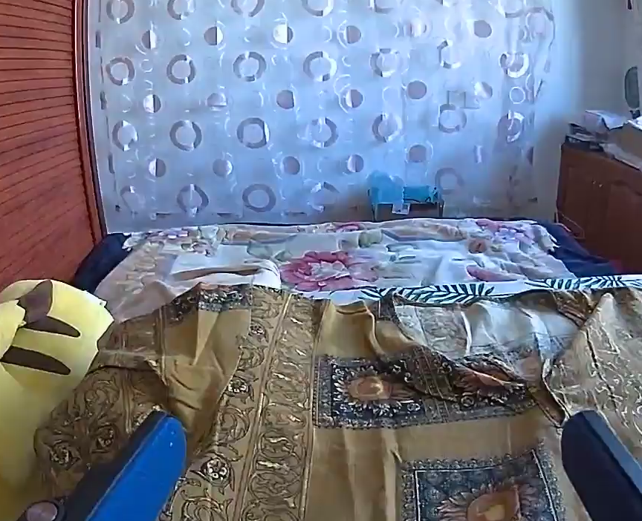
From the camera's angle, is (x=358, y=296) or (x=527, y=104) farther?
(x=527, y=104)

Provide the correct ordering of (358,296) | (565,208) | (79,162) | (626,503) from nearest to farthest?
(626,503) → (358,296) → (79,162) → (565,208)

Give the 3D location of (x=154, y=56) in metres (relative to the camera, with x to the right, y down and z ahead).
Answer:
(-0.771, -0.924, 1.844)

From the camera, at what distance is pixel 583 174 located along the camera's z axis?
194.1 centimetres

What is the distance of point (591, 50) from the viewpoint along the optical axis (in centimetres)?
190.3

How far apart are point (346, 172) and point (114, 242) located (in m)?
1.161

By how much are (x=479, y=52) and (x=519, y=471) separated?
209.7cm

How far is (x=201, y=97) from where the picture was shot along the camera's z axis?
192.2 centimetres

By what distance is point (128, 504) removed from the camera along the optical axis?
81 millimetres

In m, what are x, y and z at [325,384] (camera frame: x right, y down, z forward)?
(0.002, 0.094, 0.339)

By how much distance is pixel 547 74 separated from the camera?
6.409ft

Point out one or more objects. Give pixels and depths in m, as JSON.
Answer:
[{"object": "golden patterned garment", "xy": [458, 461], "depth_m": 0.260}, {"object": "yellow plush toy", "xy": [5, 394], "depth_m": 0.392}, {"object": "flowery blanket", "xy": [354, 260], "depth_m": 1.189}]

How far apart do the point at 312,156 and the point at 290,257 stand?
3.177 feet

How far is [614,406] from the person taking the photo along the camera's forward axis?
0.284 m

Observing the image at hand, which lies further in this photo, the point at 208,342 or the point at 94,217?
the point at 94,217

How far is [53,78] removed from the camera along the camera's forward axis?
916mm

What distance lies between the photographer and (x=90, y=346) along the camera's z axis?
54.8cm
